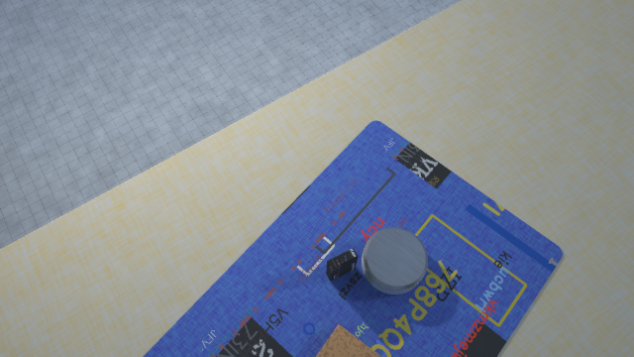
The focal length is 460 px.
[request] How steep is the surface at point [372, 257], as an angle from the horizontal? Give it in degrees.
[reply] approx. 0°
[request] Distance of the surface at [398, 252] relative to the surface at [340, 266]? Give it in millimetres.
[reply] approx. 85 mm
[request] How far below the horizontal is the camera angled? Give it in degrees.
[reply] approx. 64°
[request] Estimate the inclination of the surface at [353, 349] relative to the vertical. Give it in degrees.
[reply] approx. 90°
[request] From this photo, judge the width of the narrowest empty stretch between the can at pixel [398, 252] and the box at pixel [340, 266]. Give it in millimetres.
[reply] approx. 10 mm
